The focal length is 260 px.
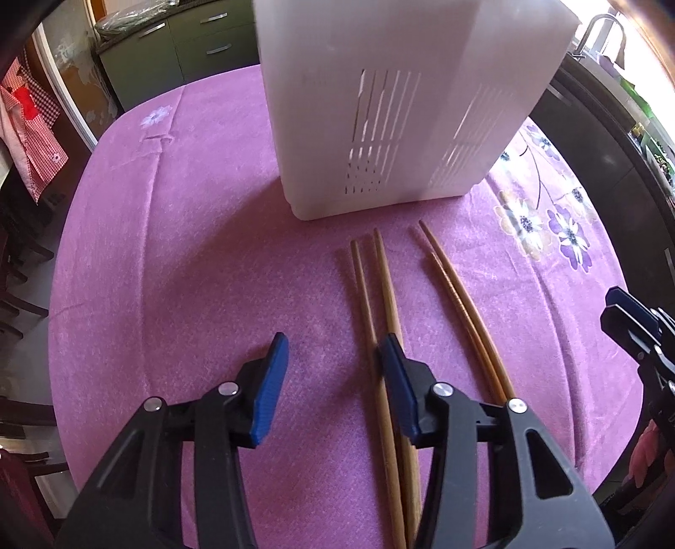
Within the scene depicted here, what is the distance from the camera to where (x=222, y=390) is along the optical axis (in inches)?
3.12

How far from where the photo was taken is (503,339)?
13.2 cm

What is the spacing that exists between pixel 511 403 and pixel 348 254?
112mm

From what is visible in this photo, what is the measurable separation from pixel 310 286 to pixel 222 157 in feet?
0.418

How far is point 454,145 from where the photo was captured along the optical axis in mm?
111

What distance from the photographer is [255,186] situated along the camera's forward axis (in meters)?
0.162

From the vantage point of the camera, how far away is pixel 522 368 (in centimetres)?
12.6

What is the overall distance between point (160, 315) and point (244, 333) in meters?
0.056

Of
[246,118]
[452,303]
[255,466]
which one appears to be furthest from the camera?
[246,118]

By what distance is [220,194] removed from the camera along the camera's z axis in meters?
0.159

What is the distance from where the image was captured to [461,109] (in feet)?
0.285

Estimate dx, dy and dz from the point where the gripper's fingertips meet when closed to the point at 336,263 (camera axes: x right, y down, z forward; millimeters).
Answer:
(1, -42, 14)

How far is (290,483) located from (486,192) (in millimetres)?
236

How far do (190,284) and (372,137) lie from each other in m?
0.125

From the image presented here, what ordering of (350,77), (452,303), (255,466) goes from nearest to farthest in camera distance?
1. (350,77)
2. (255,466)
3. (452,303)

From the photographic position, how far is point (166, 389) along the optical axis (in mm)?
113

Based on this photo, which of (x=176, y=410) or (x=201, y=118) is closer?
(x=176, y=410)

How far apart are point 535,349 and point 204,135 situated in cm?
30.7

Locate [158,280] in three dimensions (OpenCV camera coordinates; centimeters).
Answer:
(-11.0, 0.2, 13.5)

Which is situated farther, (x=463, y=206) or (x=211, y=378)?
(x=463, y=206)

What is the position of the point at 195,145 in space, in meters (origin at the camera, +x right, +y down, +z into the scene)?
(-0.119, -0.112, 0.179)

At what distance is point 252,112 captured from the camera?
0.196 m

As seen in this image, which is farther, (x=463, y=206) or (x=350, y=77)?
(x=463, y=206)

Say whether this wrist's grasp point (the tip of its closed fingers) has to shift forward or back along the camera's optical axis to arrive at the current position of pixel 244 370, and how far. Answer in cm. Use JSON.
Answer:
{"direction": "back", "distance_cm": 3.5}

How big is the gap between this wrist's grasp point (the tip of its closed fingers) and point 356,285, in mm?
34

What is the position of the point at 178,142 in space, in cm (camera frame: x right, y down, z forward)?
(-14.1, -12.1, 18.1)

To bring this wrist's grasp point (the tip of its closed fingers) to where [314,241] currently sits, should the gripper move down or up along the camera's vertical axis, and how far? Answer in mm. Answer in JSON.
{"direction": "up", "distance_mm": 55}
